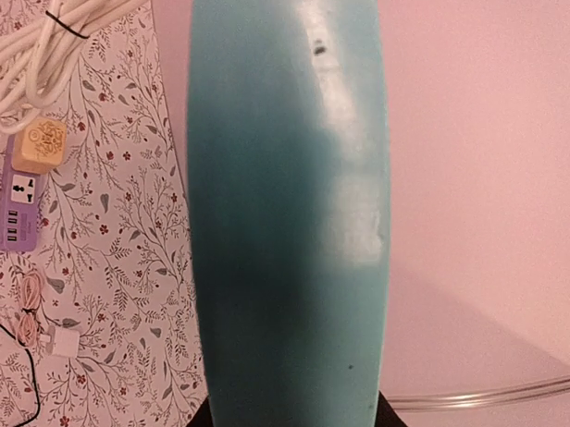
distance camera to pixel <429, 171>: 0.486m
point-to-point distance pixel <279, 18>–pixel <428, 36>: 0.518m
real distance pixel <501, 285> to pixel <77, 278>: 0.723m
